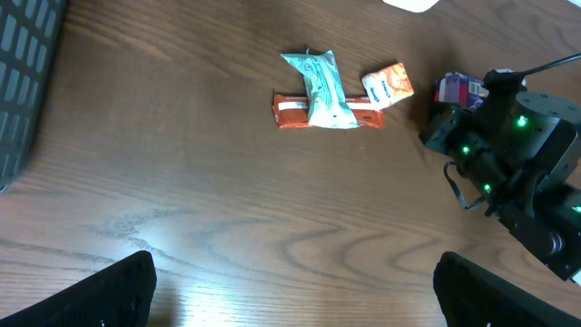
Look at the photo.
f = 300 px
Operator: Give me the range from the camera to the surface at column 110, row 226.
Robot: 35.2 centimetres.
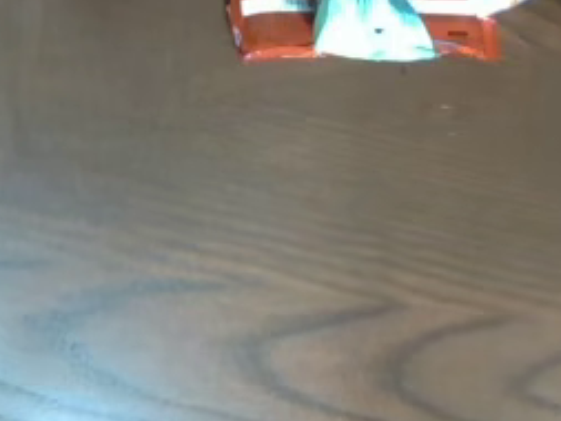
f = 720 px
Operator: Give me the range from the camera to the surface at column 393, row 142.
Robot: 44.7 centimetres.
